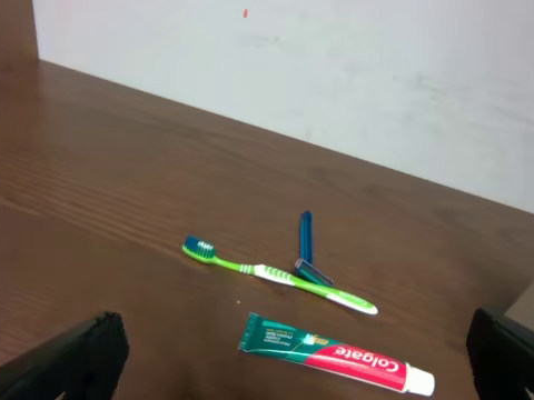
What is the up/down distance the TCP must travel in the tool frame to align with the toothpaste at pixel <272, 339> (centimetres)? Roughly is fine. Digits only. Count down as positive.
14
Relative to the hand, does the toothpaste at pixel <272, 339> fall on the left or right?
left
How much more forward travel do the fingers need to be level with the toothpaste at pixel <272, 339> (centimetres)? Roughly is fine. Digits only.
12
